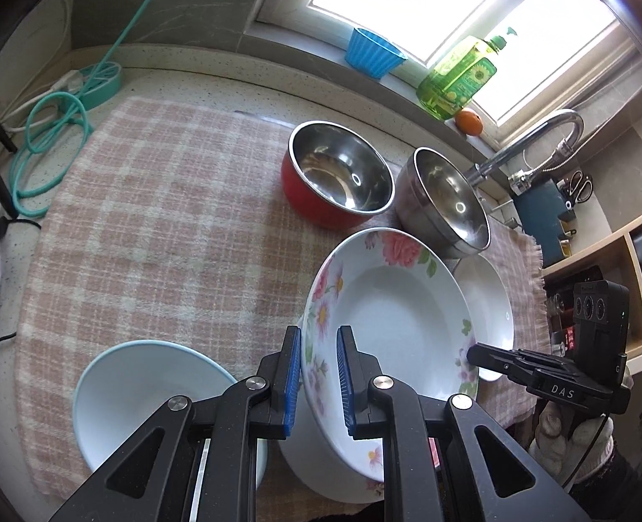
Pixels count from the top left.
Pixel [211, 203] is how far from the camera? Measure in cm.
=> 20.8cm
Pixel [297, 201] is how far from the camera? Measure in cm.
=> 21.5cm
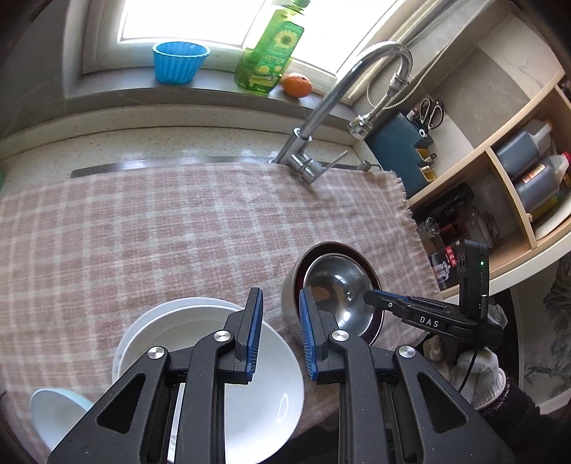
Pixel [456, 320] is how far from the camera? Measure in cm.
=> 14.5cm
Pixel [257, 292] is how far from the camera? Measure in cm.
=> 11.4cm
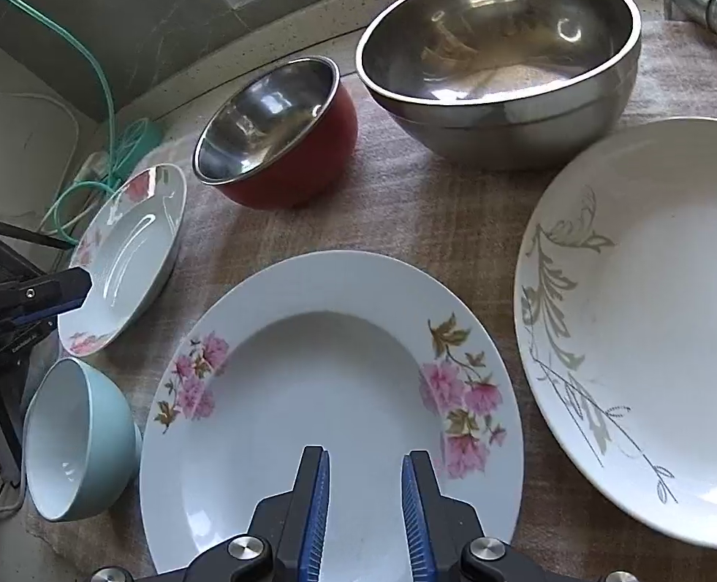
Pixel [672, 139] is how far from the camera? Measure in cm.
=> 16.2cm
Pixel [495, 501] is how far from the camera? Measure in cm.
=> 13.8cm
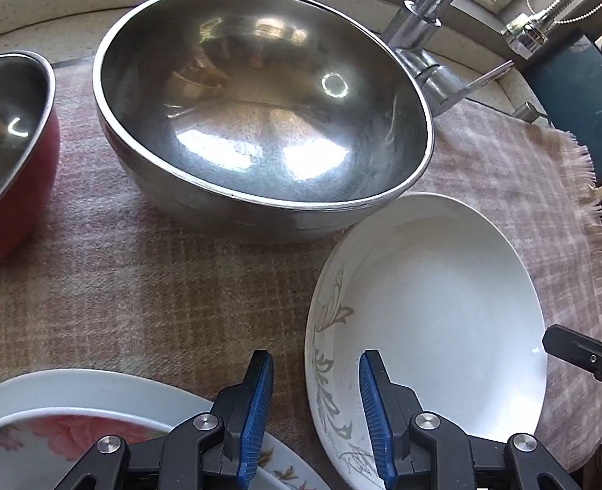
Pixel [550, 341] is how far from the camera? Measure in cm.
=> 16.2cm
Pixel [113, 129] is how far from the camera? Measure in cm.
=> 8.1cm
